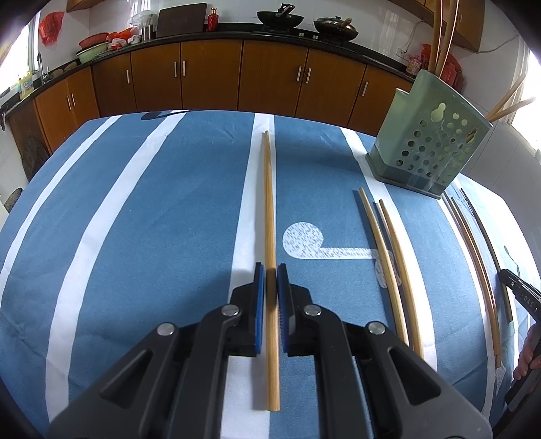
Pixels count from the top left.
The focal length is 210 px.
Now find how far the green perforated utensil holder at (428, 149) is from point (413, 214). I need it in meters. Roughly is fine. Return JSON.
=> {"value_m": 0.08}
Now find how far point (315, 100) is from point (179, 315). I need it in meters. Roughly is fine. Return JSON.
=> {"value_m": 1.37}
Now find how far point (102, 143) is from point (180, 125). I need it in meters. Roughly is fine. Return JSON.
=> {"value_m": 0.12}
